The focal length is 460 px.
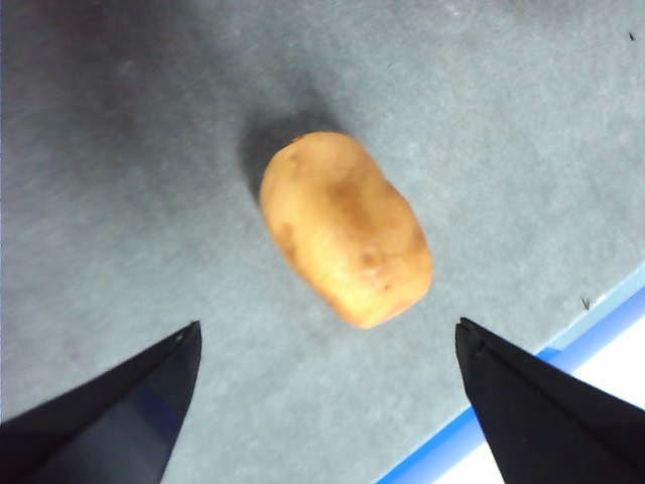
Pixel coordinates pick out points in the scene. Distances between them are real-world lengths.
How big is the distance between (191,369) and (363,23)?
190 millimetres

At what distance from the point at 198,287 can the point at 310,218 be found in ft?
0.249

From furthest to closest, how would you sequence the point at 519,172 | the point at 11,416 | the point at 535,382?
1. the point at 519,172
2. the point at 11,416
3. the point at 535,382

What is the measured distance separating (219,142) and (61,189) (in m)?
0.071

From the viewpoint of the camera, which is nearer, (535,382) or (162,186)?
(535,382)

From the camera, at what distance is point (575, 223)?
27.4 centimetres

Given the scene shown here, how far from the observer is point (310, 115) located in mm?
229

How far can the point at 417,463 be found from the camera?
0.261 meters

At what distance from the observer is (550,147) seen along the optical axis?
266 mm

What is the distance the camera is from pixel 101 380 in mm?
95

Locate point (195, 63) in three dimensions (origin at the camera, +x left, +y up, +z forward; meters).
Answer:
(0.063, 0.083, 0.213)

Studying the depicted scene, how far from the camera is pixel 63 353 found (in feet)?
0.675

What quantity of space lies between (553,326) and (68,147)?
275 millimetres

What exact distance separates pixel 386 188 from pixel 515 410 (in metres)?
0.110

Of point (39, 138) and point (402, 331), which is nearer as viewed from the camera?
point (39, 138)

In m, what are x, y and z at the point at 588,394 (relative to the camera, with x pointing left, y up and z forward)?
(-0.049, -0.029, 0.088)

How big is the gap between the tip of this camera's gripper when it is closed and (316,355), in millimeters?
110

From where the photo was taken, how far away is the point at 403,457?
10.04 inches

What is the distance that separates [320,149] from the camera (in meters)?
0.184

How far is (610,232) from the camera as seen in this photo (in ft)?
0.923

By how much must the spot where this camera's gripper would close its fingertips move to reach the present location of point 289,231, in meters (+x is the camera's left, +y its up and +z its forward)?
(0.016, 0.031, 0.050)

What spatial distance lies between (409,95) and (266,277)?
0.121 metres

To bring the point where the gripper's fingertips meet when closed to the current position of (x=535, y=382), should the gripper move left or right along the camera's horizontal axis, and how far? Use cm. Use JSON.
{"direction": "right", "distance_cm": 4.2}

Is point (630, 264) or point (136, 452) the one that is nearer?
point (136, 452)

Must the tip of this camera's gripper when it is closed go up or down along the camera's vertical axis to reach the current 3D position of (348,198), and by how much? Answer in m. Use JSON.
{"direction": "up", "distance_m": 0.044}

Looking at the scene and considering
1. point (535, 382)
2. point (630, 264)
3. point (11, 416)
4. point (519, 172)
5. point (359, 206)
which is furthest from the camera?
point (630, 264)

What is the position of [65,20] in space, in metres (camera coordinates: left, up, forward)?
(0.115, 0.096, 0.198)
